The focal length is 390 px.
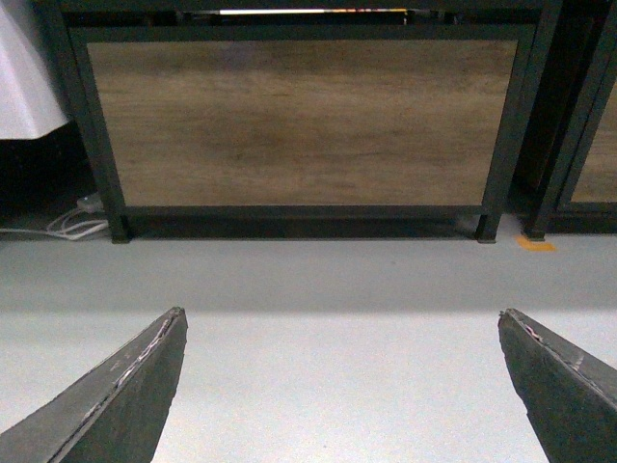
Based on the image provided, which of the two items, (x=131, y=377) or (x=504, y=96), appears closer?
(x=131, y=377)

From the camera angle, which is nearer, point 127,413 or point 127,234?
point 127,413

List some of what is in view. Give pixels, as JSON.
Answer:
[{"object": "floor", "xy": [318, 279]}]

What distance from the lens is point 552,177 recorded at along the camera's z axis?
100.7cm

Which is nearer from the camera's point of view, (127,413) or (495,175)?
(127,413)

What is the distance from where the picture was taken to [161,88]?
85.5cm

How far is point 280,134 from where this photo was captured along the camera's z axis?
90.6 cm

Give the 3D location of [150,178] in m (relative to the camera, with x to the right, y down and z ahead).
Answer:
(-0.403, -0.146, 0.979)

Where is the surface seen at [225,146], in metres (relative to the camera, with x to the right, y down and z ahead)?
(-0.201, -0.217, 0.925)

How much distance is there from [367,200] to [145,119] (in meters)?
0.576

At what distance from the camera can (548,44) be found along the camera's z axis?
80.1cm

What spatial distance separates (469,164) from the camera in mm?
939

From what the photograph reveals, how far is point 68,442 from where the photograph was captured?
0.196ft

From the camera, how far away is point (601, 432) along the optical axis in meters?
0.069

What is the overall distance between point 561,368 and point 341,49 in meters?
0.846

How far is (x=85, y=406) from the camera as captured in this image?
66 mm

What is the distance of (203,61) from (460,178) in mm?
664

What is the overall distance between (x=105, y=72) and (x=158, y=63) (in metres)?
0.125
